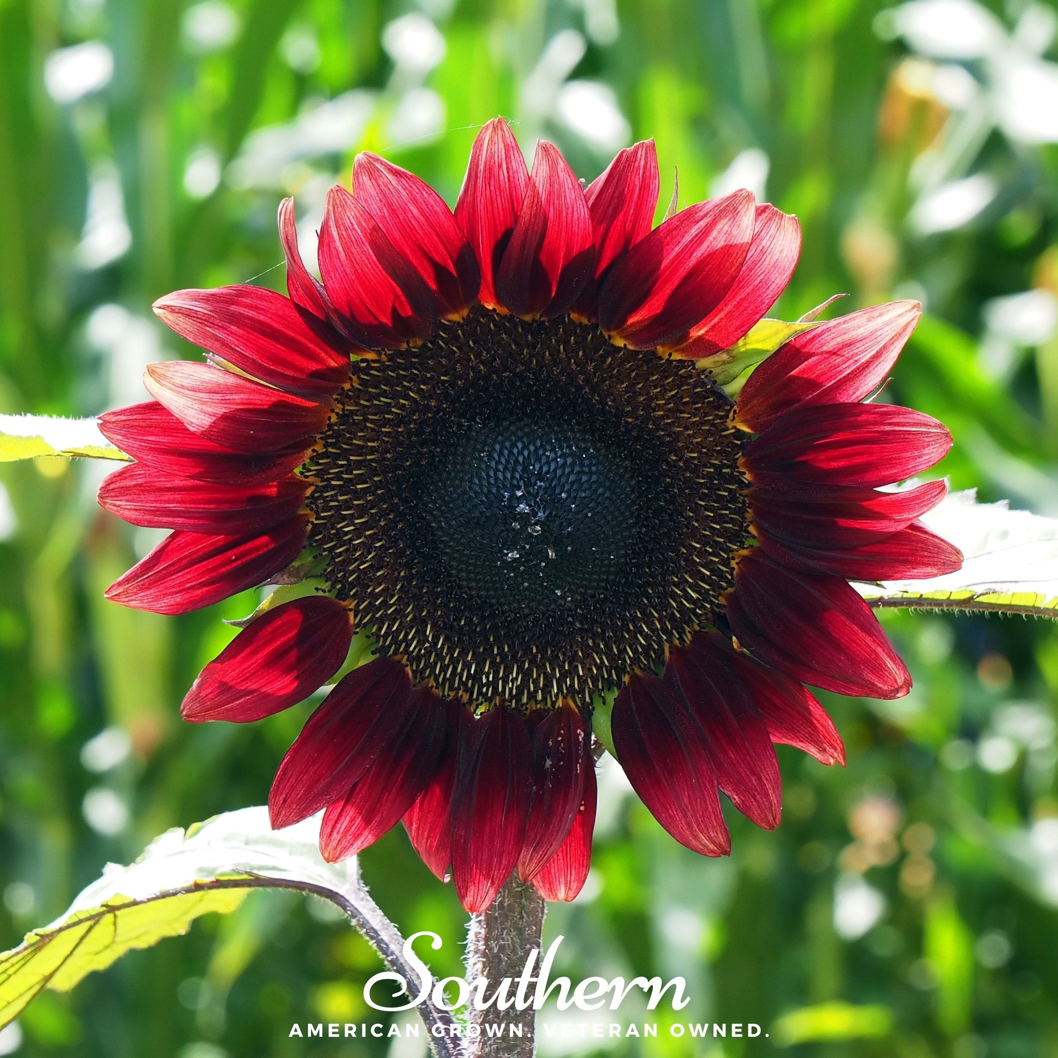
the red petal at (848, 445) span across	1.4 cm
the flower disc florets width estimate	8.0 cm
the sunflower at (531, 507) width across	15.0 cm
